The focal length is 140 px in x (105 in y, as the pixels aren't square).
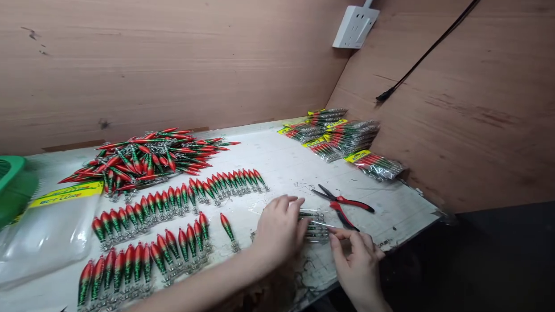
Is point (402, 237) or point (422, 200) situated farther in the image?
point (422, 200)

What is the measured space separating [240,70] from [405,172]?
0.618 meters

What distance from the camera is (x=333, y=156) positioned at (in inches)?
19.96

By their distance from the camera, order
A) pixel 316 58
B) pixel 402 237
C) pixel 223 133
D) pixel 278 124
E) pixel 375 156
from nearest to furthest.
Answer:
pixel 402 237 → pixel 316 58 → pixel 375 156 → pixel 223 133 → pixel 278 124

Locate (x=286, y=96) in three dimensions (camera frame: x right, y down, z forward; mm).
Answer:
(31, -266, 477)

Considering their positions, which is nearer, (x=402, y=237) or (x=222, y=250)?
(x=222, y=250)

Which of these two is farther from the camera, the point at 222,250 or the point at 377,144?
the point at 377,144

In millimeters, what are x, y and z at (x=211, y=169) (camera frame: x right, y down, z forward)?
(-202, 57, 424)

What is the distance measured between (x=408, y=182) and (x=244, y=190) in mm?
505

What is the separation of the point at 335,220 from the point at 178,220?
0.370 metres

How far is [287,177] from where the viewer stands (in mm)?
427

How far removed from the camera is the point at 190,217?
0.317m

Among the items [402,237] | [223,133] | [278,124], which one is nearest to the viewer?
[402,237]

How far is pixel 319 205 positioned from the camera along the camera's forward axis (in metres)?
0.373

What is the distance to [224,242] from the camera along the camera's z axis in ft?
0.946

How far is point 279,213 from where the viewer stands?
23.6 centimetres

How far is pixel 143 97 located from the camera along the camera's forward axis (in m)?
0.333

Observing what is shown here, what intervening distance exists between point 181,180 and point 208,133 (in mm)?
227

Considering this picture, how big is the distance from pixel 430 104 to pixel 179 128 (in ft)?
2.213

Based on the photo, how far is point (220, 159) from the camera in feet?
1.520

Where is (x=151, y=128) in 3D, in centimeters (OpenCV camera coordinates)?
(-36.5, -10.4, 39.8)

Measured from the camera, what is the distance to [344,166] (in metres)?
0.489

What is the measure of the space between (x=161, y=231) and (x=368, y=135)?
64.6 centimetres
